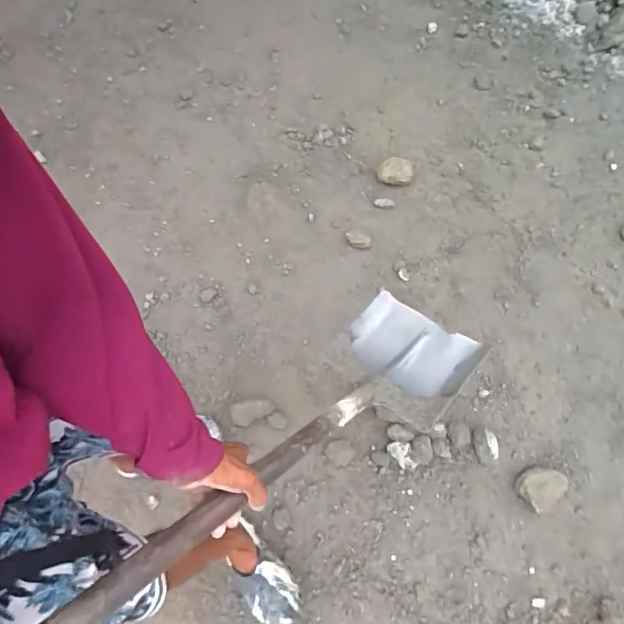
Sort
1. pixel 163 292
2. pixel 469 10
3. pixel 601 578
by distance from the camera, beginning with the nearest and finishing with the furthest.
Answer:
pixel 601 578 < pixel 163 292 < pixel 469 10

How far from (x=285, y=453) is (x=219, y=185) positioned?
1.15 m

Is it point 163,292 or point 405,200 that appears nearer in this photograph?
point 163,292

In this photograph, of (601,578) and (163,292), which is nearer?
(601,578)

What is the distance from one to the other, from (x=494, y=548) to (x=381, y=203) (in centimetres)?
100.7

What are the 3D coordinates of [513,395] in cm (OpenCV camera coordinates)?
(53.1, 22.1, 125.1)

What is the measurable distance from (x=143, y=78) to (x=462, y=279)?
1.38 metres

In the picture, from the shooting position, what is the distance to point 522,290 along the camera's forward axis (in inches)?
54.63

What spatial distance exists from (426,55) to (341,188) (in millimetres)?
704

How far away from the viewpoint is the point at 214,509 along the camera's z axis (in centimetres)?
53.5

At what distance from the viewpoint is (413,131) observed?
1.71 metres

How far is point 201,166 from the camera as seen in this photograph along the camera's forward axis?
1590mm

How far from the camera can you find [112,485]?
118.2 centimetres

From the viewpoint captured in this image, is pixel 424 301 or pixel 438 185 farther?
pixel 438 185

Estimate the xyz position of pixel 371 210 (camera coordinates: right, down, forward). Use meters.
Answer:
(0.186, -0.318, 1.489)

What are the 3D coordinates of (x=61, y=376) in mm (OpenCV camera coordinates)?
(-191, 50, 362)

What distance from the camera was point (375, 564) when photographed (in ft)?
3.69

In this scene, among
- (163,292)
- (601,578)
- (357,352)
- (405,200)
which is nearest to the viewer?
(357,352)

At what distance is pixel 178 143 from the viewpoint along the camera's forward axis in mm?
1631

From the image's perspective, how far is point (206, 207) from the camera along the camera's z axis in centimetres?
149.6

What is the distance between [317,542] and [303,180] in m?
1.08

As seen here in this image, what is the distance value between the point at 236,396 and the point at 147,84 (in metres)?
1.25

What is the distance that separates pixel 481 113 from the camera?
1.68 metres
